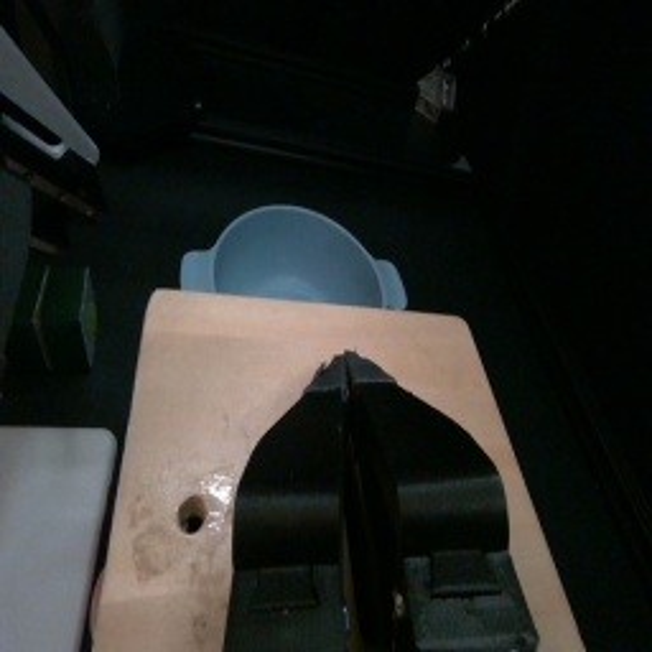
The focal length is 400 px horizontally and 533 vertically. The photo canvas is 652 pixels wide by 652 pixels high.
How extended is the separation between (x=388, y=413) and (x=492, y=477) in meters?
0.028

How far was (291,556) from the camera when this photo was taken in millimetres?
72

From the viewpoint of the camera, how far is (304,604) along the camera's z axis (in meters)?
0.068

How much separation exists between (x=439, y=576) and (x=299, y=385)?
3.37 inches

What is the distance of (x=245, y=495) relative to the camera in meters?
0.073

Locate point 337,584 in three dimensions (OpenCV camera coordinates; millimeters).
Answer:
(2, 35, 71)

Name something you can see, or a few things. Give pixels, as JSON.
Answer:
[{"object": "wooden box", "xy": [230, 383]}]

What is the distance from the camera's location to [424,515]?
71 millimetres

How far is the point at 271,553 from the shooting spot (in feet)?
0.235

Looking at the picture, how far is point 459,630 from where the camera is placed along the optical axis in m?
0.065

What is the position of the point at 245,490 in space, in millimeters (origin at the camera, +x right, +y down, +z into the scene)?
(-14, 23, 74)

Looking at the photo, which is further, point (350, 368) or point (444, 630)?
point (350, 368)

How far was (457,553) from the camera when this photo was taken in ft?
0.235

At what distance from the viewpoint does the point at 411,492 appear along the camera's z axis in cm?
7.3

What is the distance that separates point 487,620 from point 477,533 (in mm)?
10

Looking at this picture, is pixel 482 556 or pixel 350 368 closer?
pixel 482 556
